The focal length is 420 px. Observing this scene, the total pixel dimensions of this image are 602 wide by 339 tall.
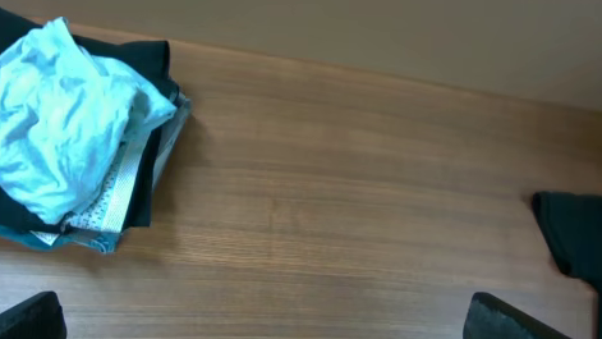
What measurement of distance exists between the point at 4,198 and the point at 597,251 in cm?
82.4

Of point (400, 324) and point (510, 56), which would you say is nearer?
point (400, 324)

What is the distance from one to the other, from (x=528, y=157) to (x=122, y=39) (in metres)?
0.733

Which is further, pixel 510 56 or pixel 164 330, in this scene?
pixel 510 56

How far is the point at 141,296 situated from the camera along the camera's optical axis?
1.561ft

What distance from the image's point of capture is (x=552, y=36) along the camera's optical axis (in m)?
0.714

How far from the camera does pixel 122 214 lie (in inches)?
16.24

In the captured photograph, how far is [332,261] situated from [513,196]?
35.2 centimetres

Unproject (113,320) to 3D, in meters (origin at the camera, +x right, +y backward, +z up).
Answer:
(-0.214, -0.455, -0.172)

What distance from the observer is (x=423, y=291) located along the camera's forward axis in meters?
0.583

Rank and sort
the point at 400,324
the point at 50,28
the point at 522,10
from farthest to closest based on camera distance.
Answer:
the point at 522,10
the point at 400,324
the point at 50,28

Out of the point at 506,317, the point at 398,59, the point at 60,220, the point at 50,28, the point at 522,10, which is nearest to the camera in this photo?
the point at 506,317

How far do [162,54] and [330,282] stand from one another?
376mm

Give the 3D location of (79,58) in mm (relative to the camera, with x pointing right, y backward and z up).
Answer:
(-251, -448, 126)

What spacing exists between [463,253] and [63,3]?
0.719m

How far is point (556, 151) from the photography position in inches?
31.56

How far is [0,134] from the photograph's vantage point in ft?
1.165

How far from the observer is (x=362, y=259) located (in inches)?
22.85

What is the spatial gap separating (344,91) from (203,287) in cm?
40.9

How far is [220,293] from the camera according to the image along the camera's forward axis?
0.504 meters

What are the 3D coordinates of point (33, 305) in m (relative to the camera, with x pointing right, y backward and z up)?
(-0.055, -0.080, -0.028)

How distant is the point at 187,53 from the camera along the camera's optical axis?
67.7cm

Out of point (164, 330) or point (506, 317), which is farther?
point (164, 330)
